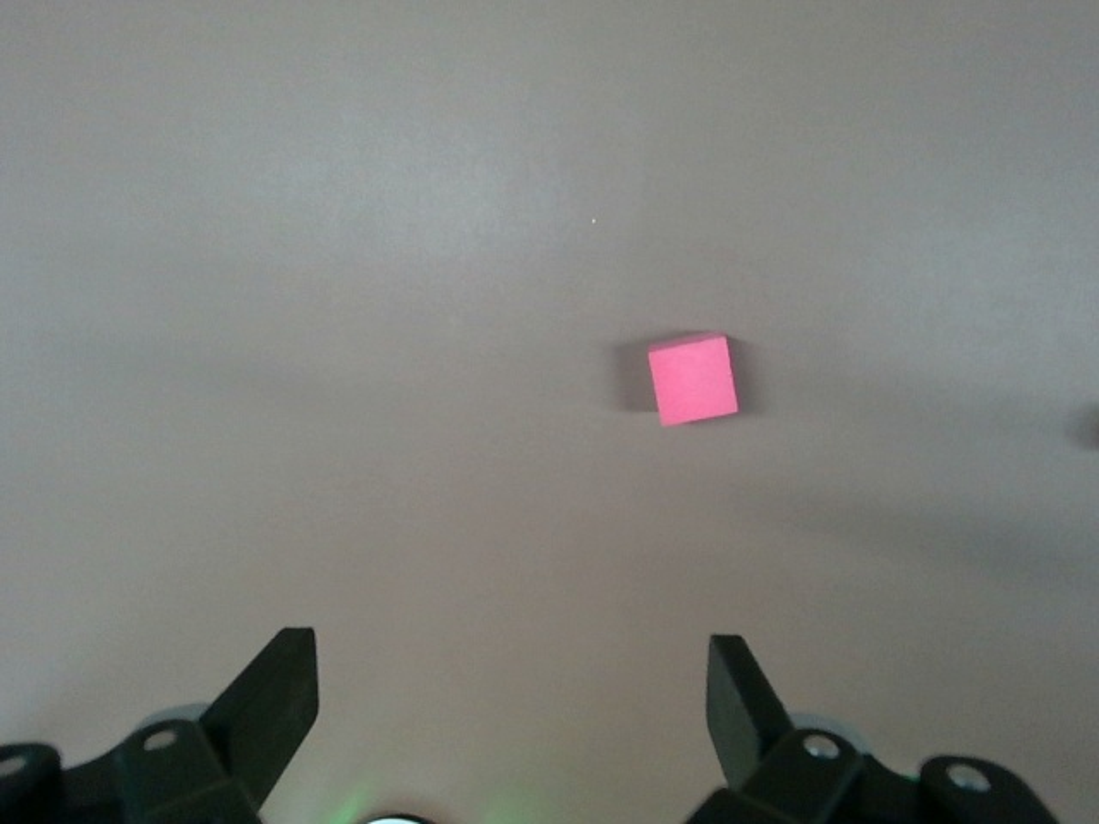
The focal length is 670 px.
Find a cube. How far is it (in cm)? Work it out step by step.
Location: (692, 368)
Edge pixels: (686, 336), (701, 419)
Size in pixels = sqrt((701 - 686)^2 + (419 - 336)^2) = 84 px
Real size ≈ 6.5 cm
Distance from the camera = focal length * real size / size in pixels = 670 * 6.5 / 84 = 51.8 cm
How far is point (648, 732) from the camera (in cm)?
64.0
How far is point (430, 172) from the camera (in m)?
0.564
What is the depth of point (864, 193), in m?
0.518
